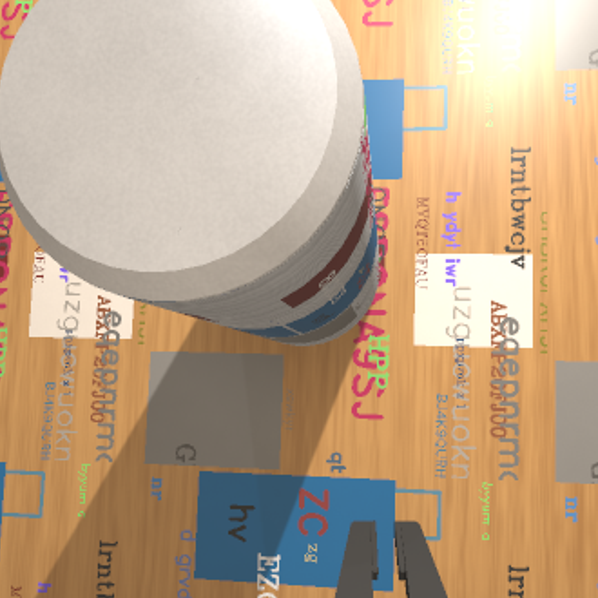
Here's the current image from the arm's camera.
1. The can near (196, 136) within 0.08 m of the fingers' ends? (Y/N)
N.
